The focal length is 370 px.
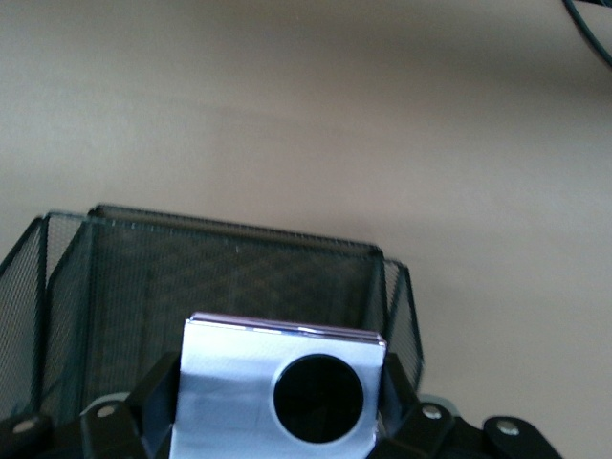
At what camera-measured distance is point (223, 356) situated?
0.13 m

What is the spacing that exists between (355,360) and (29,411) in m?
0.24

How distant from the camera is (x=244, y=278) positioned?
1.055ft

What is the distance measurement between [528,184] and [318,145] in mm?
205

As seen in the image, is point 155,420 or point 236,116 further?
point 236,116

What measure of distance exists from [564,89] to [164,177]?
37.1 cm

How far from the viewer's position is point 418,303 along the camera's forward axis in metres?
0.35

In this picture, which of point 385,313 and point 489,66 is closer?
point 385,313

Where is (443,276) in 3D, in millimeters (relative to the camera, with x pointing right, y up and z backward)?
(128, -44, -351)

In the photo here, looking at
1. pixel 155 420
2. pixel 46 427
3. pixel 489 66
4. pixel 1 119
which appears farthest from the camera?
pixel 489 66

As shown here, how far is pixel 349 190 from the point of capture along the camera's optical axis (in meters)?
0.33

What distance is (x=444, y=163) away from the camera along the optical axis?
1.103 feet

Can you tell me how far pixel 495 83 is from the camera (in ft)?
1.09

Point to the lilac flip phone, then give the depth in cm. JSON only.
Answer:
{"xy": [285, 390], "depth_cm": 13.3}

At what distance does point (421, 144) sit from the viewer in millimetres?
331

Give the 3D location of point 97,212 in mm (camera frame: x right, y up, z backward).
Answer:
(-171, 15, -297)

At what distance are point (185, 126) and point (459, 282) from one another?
285 mm

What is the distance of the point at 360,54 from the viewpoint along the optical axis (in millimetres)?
314
